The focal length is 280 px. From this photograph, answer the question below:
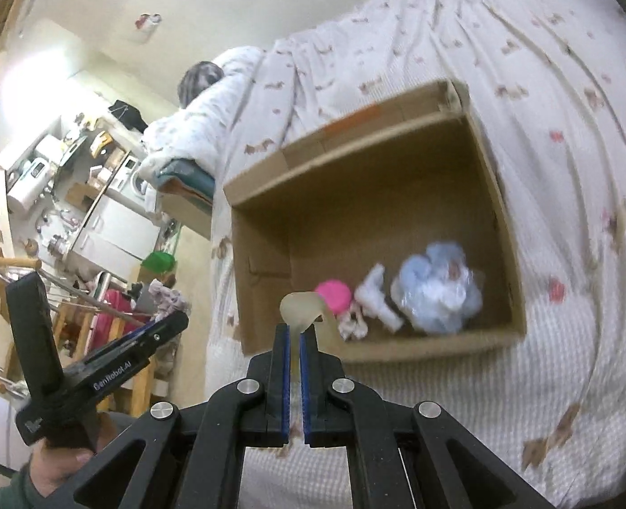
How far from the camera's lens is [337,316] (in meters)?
0.320

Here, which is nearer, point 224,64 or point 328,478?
point 328,478

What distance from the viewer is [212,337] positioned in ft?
1.580

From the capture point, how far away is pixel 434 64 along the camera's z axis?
46.1 centimetres

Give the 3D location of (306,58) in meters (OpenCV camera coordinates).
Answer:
(-0.013, -0.729, 0.839)

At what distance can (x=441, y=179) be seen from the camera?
28.8 centimetres

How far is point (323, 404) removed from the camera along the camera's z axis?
74 mm

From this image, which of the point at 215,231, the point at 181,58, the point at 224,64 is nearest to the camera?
the point at 215,231

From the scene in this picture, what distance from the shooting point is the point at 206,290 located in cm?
155.2

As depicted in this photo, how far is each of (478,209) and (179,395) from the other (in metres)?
1.590

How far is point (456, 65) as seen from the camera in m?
0.417

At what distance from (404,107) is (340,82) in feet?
1.313

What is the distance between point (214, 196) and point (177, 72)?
1.388 m

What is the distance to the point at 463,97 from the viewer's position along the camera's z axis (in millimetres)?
192

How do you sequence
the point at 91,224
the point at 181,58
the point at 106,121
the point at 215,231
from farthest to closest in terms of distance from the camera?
the point at 106,121
the point at 91,224
the point at 181,58
the point at 215,231

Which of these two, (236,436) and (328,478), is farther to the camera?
(328,478)

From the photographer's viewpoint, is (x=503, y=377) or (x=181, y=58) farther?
(x=181, y=58)

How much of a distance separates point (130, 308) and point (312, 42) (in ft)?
6.684

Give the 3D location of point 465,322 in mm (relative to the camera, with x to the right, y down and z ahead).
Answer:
(150, 65, 237)

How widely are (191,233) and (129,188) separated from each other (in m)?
1.117

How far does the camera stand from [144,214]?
8.283 ft

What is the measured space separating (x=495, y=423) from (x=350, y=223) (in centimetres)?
28.5

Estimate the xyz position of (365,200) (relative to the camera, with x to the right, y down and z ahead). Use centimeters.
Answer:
(6.6, -6.8, 34.1)
